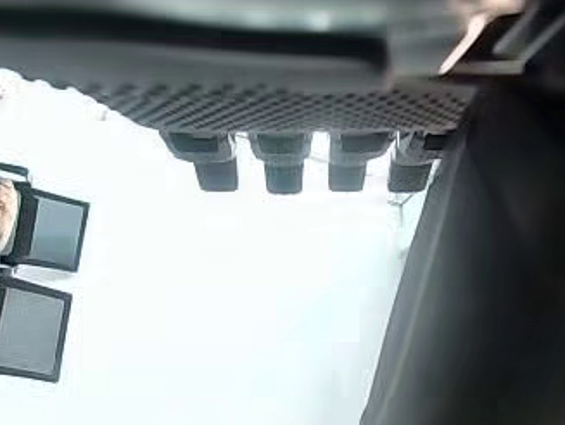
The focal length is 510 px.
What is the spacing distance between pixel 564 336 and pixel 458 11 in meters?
0.032

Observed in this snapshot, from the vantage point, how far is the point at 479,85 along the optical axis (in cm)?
5.6

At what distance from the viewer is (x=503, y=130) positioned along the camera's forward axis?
0.050m

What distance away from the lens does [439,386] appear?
55 millimetres

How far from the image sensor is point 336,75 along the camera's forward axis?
0.057 metres

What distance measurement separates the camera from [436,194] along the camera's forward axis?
0.060 m

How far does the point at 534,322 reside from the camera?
48 mm

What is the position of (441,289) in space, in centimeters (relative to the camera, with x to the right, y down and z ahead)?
(1.7, 0.8, 5.5)

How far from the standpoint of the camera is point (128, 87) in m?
0.062

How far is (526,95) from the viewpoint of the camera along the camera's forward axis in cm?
4.9

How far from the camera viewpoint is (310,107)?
0.225ft

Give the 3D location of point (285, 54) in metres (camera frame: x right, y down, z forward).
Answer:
(0.000, -0.015, 0.053)

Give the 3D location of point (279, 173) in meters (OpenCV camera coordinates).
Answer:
(0.000, -0.009, 0.120)

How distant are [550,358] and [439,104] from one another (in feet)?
0.106

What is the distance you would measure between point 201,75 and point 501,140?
0.104ft

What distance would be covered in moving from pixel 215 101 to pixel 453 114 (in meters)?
0.030

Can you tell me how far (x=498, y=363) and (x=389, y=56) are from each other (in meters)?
0.033
